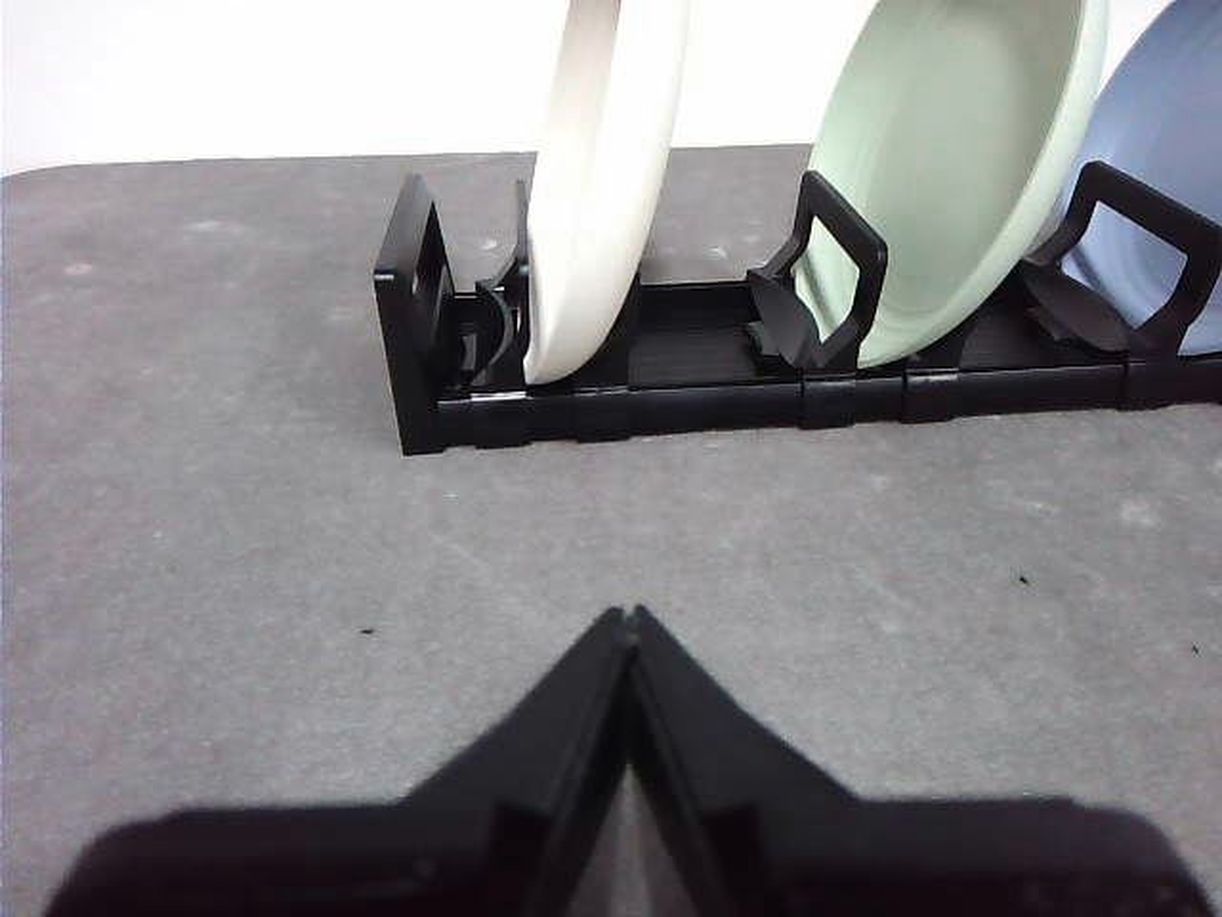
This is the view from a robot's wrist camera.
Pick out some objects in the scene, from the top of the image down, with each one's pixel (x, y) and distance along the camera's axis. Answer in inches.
- blue plate: [1159, 117], 17.4 in
- white plate: [955, 128], 14.7 in
- white plate: [604, 151], 10.4 in
- black dish rack: [741, 354], 16.6 in

